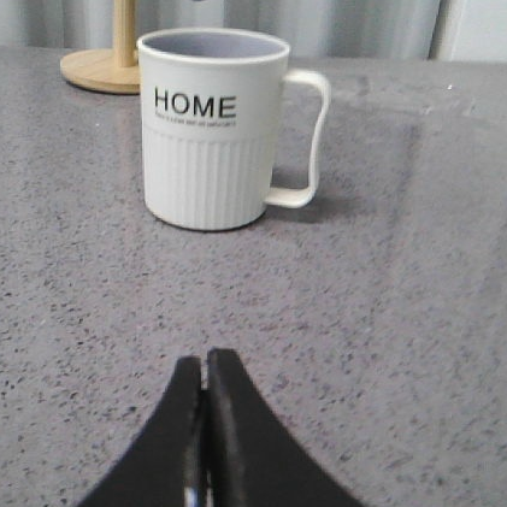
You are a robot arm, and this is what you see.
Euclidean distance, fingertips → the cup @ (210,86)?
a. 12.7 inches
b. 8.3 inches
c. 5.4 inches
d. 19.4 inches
b. 8.3 inches
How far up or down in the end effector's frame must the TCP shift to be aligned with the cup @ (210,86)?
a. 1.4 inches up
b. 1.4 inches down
a. 1.4 inches up
